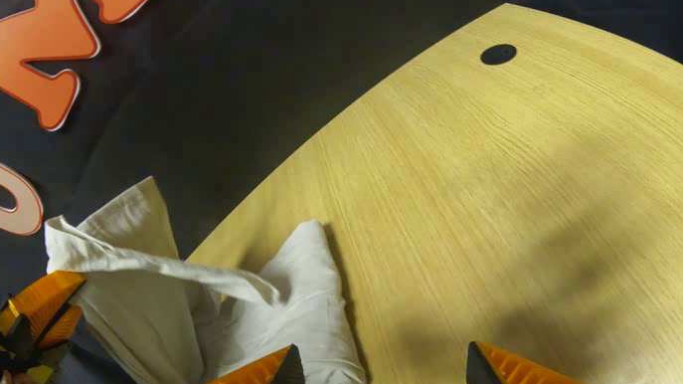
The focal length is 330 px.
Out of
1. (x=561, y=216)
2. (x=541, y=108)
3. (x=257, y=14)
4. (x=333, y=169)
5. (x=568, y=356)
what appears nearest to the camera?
(x=568, y=356)

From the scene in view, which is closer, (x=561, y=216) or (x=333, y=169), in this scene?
(x=561, y=216)

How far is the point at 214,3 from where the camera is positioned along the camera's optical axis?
1.050 ft

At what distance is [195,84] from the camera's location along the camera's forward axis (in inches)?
16.01

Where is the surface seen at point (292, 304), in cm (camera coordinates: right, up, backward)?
(-5.5, -13.6, -32.0)

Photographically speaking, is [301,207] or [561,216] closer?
[561,216]

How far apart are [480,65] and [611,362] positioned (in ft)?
1.313

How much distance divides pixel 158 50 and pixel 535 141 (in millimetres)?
469

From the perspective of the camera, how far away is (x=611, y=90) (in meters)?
0.210

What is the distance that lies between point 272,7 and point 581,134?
40.1cm

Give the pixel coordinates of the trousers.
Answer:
[294,316]

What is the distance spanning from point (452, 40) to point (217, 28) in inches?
14.07

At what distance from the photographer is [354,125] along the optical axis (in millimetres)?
487

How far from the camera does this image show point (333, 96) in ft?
1.661

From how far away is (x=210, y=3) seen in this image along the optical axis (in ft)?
1.041

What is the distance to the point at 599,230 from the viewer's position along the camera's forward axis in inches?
6.85

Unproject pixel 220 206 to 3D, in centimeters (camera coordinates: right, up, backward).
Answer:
(-24.4, -2.9, -60.4)

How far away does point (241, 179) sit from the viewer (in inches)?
22.84
